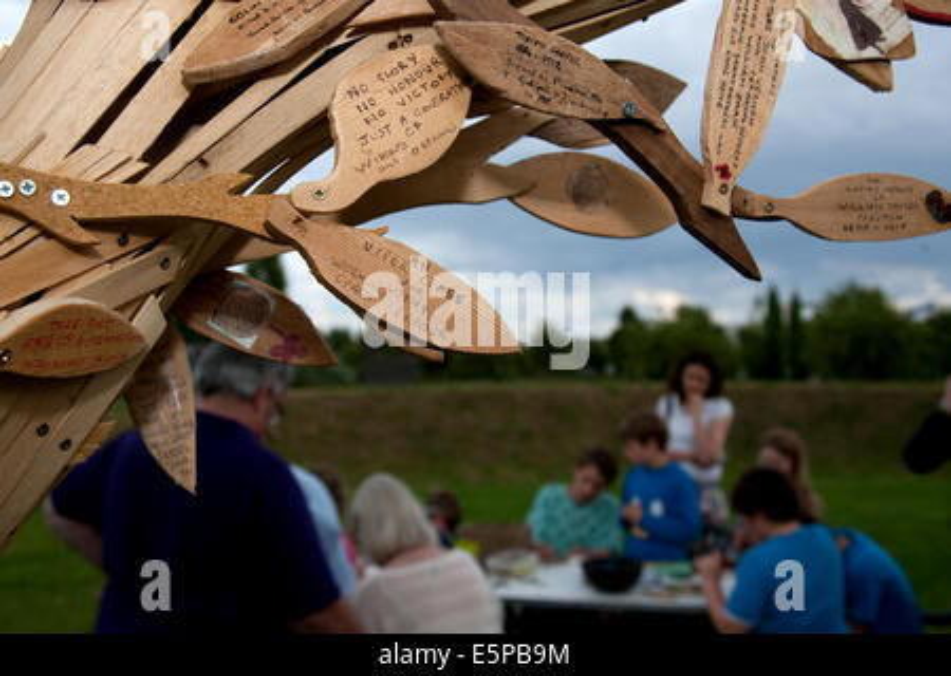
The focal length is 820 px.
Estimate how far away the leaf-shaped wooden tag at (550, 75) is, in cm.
89.0
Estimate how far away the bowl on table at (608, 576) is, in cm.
361.5
